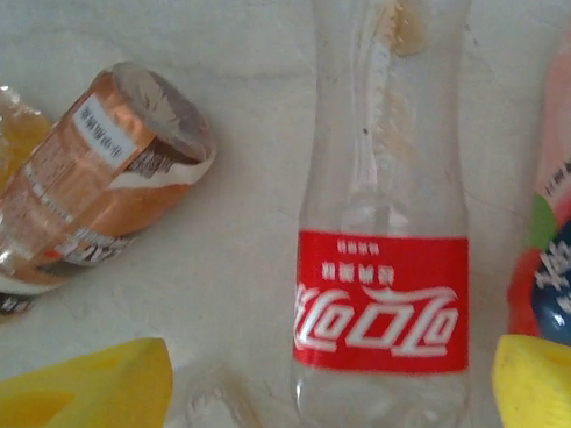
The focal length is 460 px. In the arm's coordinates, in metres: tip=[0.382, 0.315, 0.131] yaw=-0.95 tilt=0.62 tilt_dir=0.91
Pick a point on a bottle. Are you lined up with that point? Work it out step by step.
Bottle: at (379, 382)
Spot straight below the gripper: (365, 319)
Gap right in the picture ≈ 0.003 m
Gap up in the picture ≈ -0.021 m
Picture right, in the arm's axes = (cos(yaw), sin(yaw)) = (cos(-0.95), sin(-0.95)) = (0.582, -0.813)
Picture up, in the arm's axes = (-sin(yaw), cos(yaw)) = (0.813, 0.582)
Move = gap right × picture right + gap up × picture up = 0.003 × (0.582, -0.813) + (-0.021) × (0.813, 0.582) = (-0.015, -0.015) m
Goal = tip + move = (0.382, 0.315) + (-0.015, -0.015) = (0.367, 0.300) m
Distance to move = √((-0.015)² + (-0.015)²) = 0.021 m
Lined up (within 0.02 m)? 0.021 ≥ 0.02, so no
